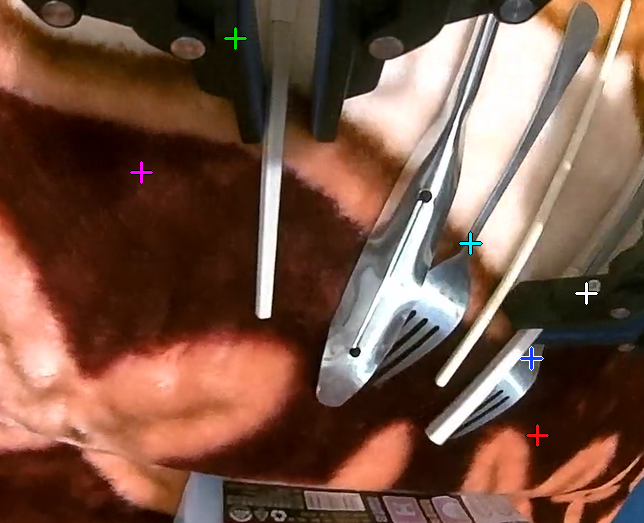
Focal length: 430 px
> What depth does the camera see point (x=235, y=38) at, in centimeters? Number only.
7.6
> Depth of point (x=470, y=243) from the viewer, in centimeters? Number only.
14.3
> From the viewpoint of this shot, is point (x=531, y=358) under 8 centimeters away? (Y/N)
N
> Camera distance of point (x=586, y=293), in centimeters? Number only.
12.6
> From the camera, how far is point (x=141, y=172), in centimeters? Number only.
11.4
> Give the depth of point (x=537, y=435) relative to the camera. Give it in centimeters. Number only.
19.1
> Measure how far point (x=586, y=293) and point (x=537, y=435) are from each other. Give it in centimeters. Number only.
10.5
